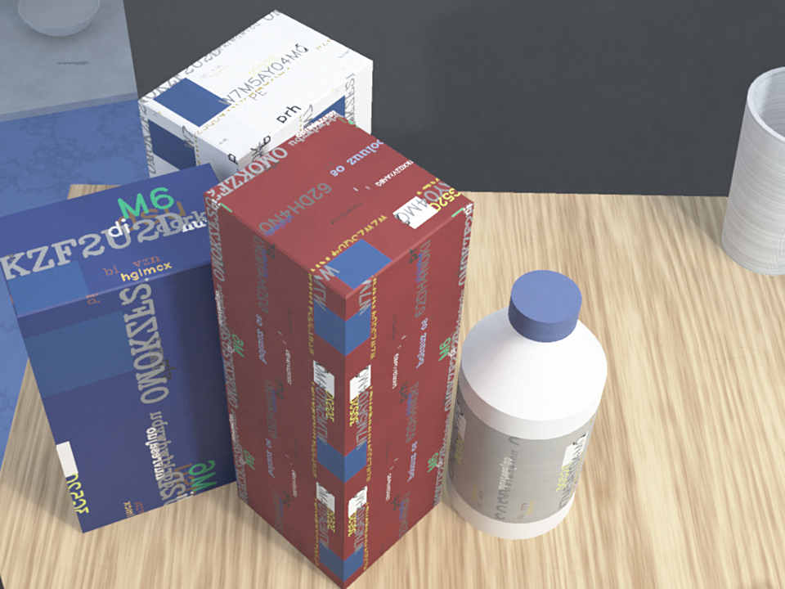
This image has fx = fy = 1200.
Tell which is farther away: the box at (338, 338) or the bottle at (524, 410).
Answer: The bottle
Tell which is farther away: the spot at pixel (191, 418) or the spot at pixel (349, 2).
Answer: The spot at pixel (349, 2)
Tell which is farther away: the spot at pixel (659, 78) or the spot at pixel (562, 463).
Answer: The spot at pixel (659, 78)
